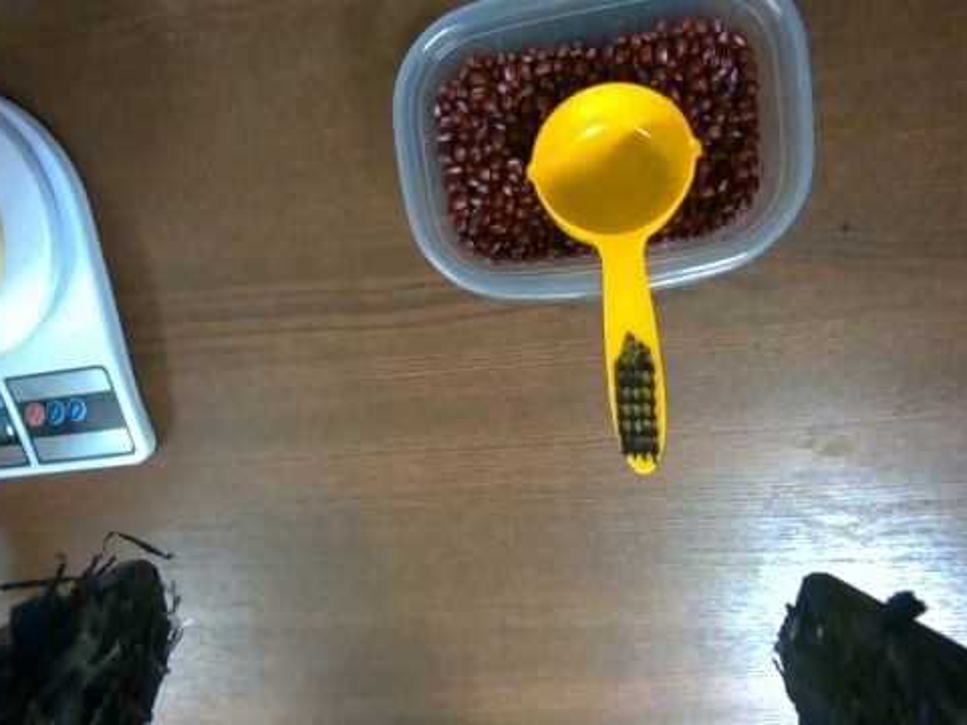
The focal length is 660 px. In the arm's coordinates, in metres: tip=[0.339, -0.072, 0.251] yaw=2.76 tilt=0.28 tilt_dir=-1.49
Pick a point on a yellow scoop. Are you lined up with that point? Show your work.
Yellow scoop: pixel (617, 148)
Spot straight below the gripper: (549, 342)
Offset right in the picture: about 0.028 m
Offset up in the picture: about 0.091 m
Picture right, in the arm's axes = (cos(yaw), sin(yaw)) = (cos(2.76), sin(2.76)) = (-0.928, 0.372)
Picture up, in the arm's axes = (-sin(yaw), cos(yaw)) = (-0.372, -0.928)
Move = offset right * picture right + offset up * picture up = 0.028 * (-0.928, 0.372) + 0.091 * (-0.372, -0.928) = (-0.060, -0.074) m
Target = tip + move = (0.339, -0.072) + (-0.060, -0.074) = (0.279, -0.146) m
Length of the move = sqrt((-0.060)^2 + (-0.074)^2) = 0.095 m
Lined up (within 0.02 m)? 0.095 >= 0.02, so no
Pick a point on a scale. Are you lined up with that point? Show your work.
Scale: pixel (13, 385)
Spot straight below the gripper: (549, 342)
Offset right in the picture: about -0.309 m
Offset up in the picture: about -0.030 m
Picture right, in the arm's axes = (cos(yaw), sin(yaw)) = (cos(2.76), sin(2.76)) = (-0.928, 0.372)
Picture up, in the arm's axes = (-sin(yaw), cos(yaw)) = (-0.372, -0.928)
Move = offset right * picture right + offset up * picture up = -0.309 * (-0.928, 0.372) + (-0.030) * (-0.372, -0.928) = (0.298, -0.087) m
Target = tip + move = (0.339, -0.072) + (0.298, -0.087) = (0.637, -0.159) m
Length of the move = sqrt(0.298^2 + (-0.087)^2) = 0.310 m
Lined up (within 0.02 m)? 0.310 >= 0.02, so no
